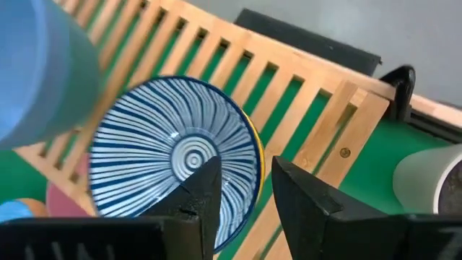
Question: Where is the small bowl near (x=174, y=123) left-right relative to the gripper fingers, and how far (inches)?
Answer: Maybe 2.1 inches left.

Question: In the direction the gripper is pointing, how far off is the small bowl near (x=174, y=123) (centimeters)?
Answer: Roughly 7.9 centimeters ahead of the tips.

